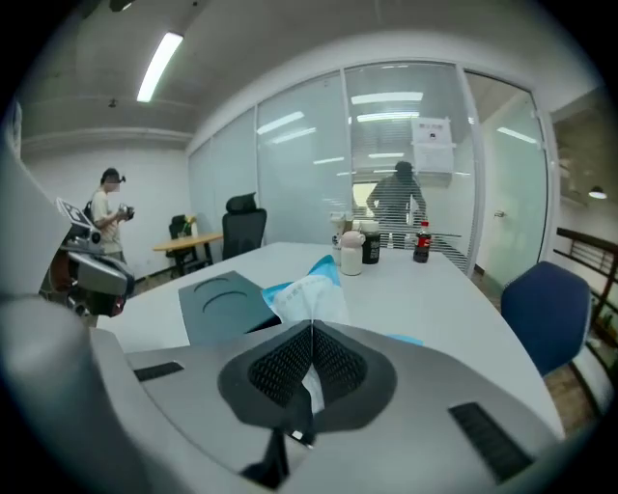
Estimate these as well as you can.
How far does the camera sit from pixel column 340, row 149? Report lengths in metres. Round it. Number only. Answer: 1.1
Straight-line distance, pixel column 304, row 172 to pixel column 422, row 231? Report lengths in metres. Round it. Number only. Answer: 1.2
How far into the scene is pixel column 199, row 178, counting from the camera? Report lengths in metres. Round it. Number only. Answer: 2.3
